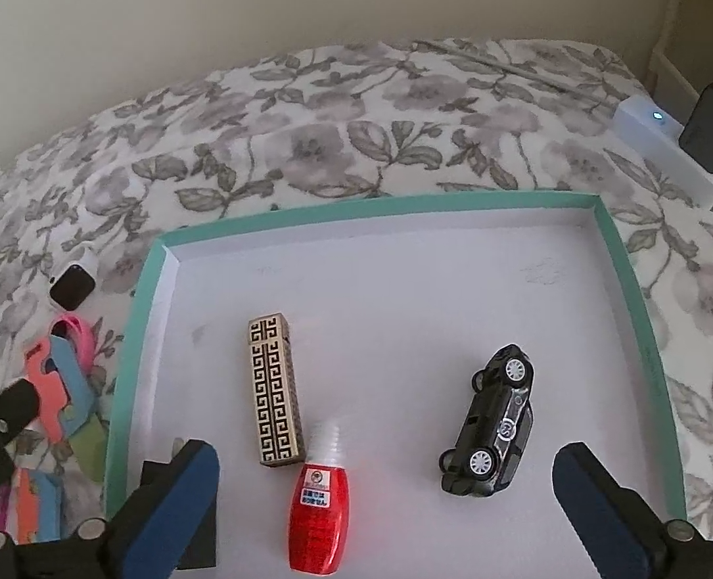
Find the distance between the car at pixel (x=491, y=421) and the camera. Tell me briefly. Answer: About 0.155 m from the camera.
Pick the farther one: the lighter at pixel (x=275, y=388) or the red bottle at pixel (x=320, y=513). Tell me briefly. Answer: The lighter sits farther back.
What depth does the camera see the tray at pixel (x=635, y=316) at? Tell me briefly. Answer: The depth is 0.178 m.
